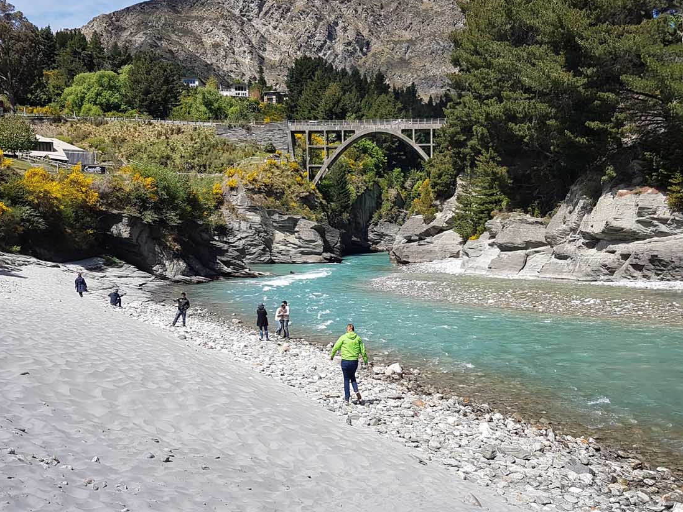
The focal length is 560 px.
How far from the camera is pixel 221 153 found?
66.1 meters

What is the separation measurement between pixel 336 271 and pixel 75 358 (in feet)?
121

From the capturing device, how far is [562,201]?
36.8 meters

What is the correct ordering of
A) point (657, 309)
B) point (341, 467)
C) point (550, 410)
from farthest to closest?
point (657, 309)
point (550, 410)
point (341, 467)

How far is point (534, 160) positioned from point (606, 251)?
13.3m

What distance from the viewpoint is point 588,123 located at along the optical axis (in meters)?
29.0

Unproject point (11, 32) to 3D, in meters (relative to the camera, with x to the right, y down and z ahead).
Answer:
(-34.87, -23.94, 61.91)

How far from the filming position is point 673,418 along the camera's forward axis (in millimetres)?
9766

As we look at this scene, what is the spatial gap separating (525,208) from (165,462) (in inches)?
1493

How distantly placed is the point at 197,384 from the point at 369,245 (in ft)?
230

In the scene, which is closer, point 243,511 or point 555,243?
point 243,511

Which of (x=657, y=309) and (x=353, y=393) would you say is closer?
(x=353, y=393)

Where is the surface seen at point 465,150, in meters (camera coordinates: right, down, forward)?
(10.65, -9.08, 46.77)

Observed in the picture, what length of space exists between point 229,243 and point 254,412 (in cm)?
4407

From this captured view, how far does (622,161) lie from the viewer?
31116 mm

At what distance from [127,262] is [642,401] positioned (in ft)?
118

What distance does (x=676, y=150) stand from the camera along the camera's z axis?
27499 mm

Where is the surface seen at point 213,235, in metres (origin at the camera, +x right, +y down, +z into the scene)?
(-10.95, -1.86, 49.59)

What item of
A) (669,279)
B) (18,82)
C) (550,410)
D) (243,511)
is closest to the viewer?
(243,511)

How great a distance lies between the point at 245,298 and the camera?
97.4 feet

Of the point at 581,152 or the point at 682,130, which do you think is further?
the point at 581,152

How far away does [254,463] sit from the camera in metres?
6.66

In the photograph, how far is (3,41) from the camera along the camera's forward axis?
205 feet
